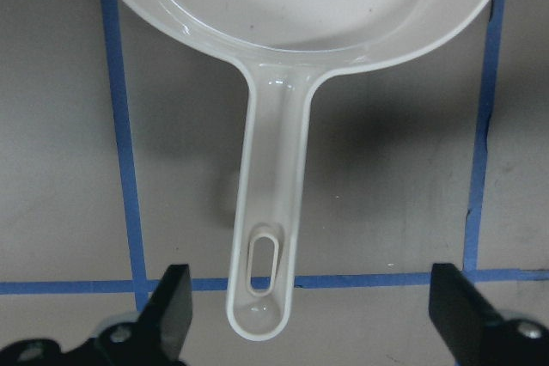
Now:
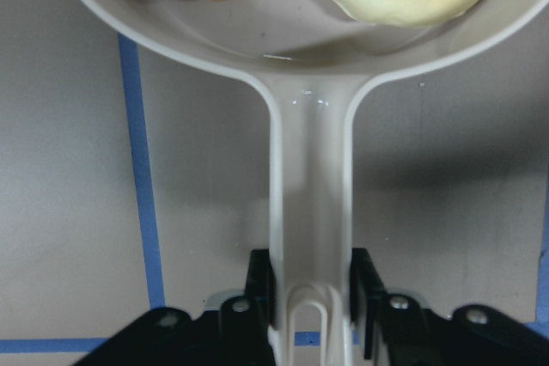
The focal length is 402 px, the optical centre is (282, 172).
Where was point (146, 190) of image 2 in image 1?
[126, 150]
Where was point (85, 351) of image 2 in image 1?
[71, 293]
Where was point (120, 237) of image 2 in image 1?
[103, 191]
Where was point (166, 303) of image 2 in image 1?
[144, 251]
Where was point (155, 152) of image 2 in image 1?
[135, 116]
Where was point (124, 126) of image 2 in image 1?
[107, 92]
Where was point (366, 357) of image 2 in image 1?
on the gripper
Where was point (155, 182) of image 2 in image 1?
[134, 143]
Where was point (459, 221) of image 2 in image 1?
[398, 182]
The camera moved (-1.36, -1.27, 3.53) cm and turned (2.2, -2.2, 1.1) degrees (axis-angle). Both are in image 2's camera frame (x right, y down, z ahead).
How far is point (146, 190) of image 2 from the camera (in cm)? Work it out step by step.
Same point in image 1: (126, 150)
Lens distortion: small
With the camera's turn undone = (126, 150) rotated by (-2.2, 2.2, -1.1) degrees = (143, 168)
Parallax in y = 168 - 190 = -22 px
Pixels from centre = 168 - 172 = -4 px
Depth = (focal length * move down - pixels from centre * move ahead) / parallax = (402 * (-1.27) - (-4) * 3.53) / (-22) = (-510.54 - (-14.12)) / (-22) = -496.42 / (-22) = 22.6 cm
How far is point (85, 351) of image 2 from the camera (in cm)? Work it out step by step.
Same point in image 1: (71, 293)
Lens distortion: small
With the camera's turn undone = (71, 293) rotated by (-2.2, 2.2, -1.1) degrees = (90, 311)
Parallax in y = 311 - 351 = -40 px
Pixels from centre = 311 - 172 = 139 px
Depth = (focal length * move down - pixels from centre * move ahead) / parallax = (402 * (-1.27) - 139 * 3.53) / (-40) = (-510.54 - 490.67) / (-40) = -1001.21 / (-40) = 25.0 cm
